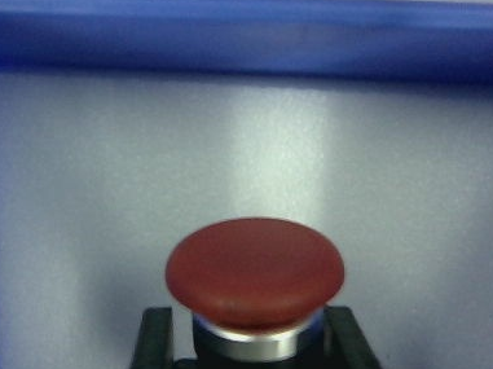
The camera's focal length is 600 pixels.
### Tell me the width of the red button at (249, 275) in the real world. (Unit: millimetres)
The width of the red button at (249, 275) is 40 mm.

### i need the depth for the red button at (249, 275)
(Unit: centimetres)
The depth of the red button at (249, 275) is 13.4 cm.

